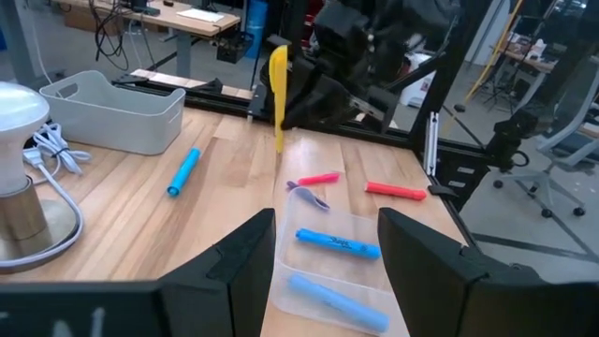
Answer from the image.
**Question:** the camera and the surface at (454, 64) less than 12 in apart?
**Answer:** No.

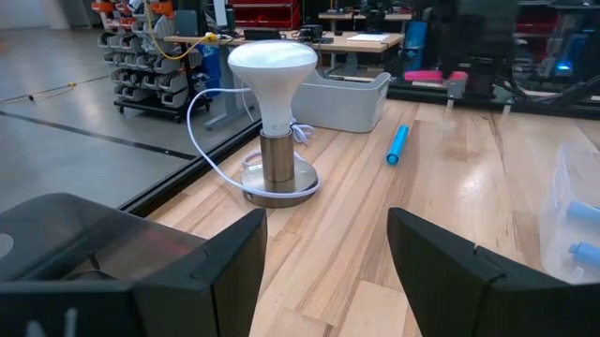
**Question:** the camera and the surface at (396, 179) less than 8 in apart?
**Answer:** No.

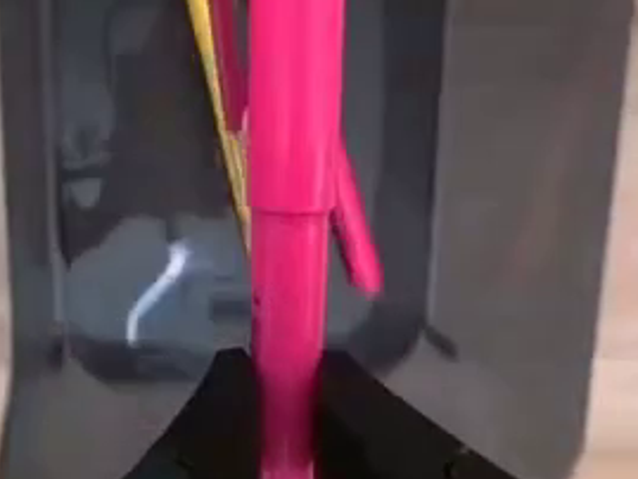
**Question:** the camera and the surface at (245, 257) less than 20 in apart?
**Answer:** Yes.

